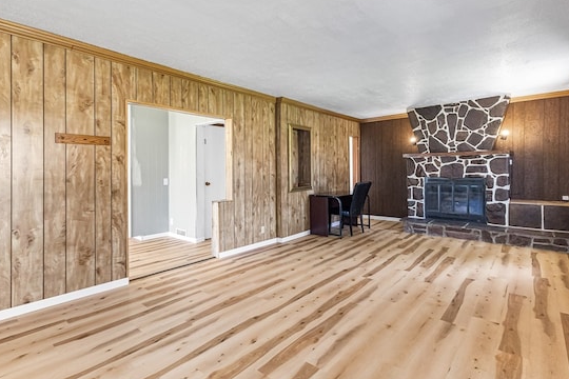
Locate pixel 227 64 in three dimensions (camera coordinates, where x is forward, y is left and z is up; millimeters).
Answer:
(3538, 686, 1489)

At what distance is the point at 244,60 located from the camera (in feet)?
11.2

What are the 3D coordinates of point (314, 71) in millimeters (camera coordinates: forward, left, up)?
(3856, -379, 1523)

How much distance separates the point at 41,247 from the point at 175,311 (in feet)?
4.44

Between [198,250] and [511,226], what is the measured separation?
5.38 m

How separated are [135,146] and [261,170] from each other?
2.40 meters

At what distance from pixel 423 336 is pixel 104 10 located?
3496 mm

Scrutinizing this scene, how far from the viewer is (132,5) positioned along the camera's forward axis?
2.21 m

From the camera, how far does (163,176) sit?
19.0 ft

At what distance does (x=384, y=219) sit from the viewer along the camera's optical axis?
7.59 m

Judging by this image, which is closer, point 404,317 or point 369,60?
point 404,317

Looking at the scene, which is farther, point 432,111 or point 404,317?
point 432,111

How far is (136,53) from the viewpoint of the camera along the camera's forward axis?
10.2 feet

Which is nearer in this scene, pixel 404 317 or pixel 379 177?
pixel 404 317

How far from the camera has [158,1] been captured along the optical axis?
7.09 ft

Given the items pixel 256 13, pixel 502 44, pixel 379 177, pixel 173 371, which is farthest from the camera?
pixel 379 177

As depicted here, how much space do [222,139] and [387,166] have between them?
4.12 metres

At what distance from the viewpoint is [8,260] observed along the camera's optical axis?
2562 millimetres

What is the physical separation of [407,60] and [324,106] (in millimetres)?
2659

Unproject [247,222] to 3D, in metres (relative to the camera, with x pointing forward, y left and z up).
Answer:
(4.84, 0.60, -0.51)

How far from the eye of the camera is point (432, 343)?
230 centimetres

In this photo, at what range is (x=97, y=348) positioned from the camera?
218cm

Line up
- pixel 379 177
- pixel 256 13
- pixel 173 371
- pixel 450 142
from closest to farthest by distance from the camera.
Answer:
1. pixel 173 371
2. pixel 256 13
3. pixel 450 142
4. pixel 379 177
